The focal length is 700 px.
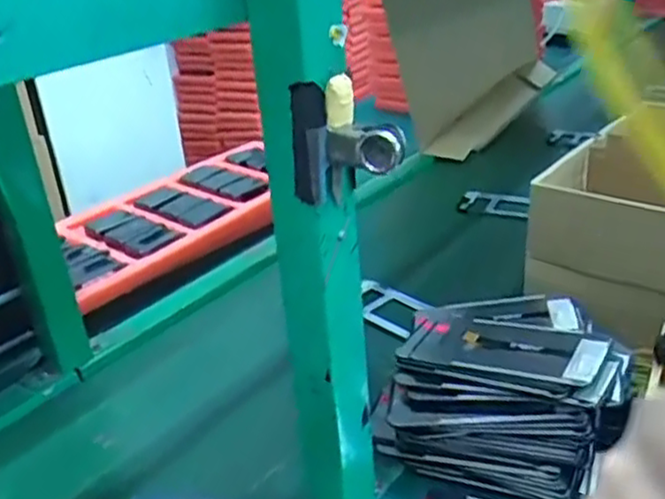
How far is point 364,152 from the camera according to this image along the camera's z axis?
41.5 cm

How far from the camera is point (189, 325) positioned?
84.3 centimetres

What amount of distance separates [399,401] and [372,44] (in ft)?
3.93

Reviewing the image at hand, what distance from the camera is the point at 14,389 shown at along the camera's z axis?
0.79 meters

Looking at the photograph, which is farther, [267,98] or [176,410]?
[176,410]

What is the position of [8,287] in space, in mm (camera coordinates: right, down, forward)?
(-348, 41, 757)

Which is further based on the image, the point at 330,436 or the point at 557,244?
the point at 557,244

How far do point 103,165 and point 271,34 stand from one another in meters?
1.83

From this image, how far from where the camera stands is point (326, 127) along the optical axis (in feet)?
1.36

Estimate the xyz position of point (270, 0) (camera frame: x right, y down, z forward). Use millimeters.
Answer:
(-35, -139, 394)

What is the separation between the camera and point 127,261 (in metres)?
0.95

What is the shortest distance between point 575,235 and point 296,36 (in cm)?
49.2

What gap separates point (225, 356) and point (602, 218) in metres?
0.45

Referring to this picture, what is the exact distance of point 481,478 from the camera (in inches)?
23.62

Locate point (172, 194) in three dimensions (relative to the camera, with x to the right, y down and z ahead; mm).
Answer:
(-262, -91, 1154)

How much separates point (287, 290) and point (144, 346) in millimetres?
401

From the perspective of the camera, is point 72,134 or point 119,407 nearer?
point 119,407

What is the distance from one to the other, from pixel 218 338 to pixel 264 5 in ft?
1.70

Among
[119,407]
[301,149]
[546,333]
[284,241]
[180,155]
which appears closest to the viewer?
[301,149]

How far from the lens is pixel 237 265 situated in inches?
33.63

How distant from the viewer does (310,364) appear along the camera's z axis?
1.676ft

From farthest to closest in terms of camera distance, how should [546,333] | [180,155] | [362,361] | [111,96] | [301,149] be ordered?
1. [180,155]
2. [111,96]
3. [546,333]
4. [362,361]
5. [301,149]

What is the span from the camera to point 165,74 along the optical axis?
210.6 cm
